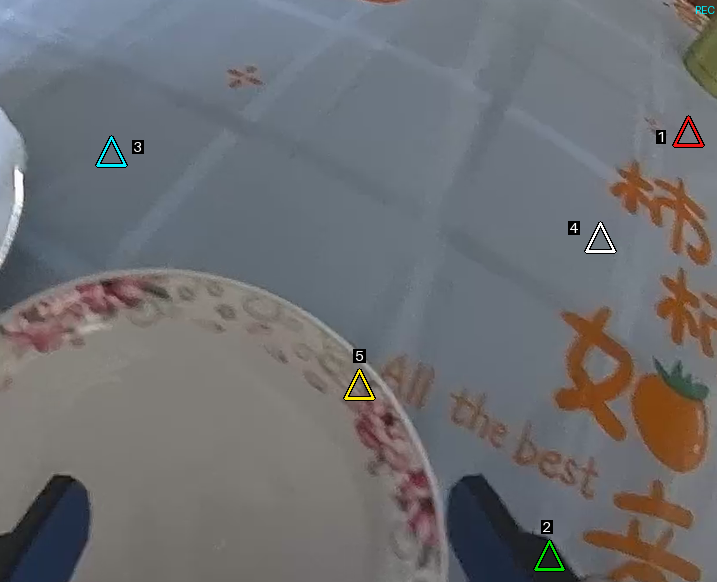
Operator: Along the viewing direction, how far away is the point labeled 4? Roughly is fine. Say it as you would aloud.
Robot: Ten inches.
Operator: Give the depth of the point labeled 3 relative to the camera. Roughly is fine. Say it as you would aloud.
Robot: Nine inches.
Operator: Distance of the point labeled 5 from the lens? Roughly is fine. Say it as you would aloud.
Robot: Six inches.
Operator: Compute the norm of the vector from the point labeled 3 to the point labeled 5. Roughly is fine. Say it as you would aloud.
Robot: Six inches.
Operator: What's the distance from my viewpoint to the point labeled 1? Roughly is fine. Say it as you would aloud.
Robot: Thirteen inches.
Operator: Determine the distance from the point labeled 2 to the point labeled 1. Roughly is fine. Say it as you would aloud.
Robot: Fifteen inches.
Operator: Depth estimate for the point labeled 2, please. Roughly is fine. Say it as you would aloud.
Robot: Three inches.
